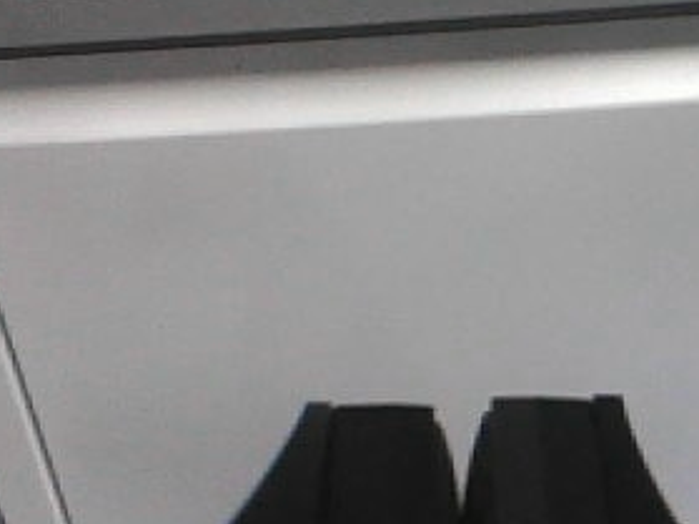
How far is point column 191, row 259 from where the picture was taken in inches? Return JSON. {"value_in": 14.3}
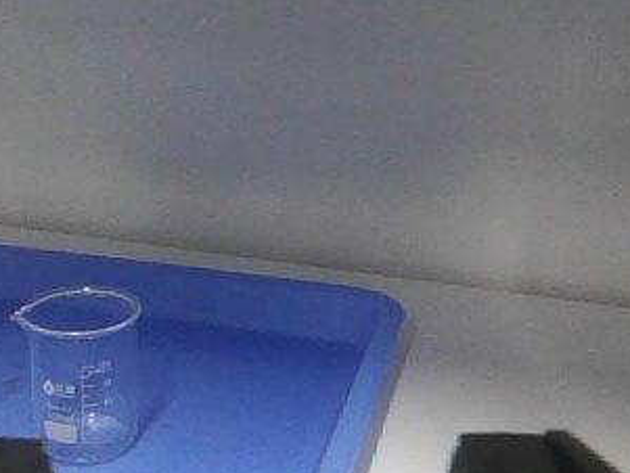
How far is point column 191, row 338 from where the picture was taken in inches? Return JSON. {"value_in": 25.5}
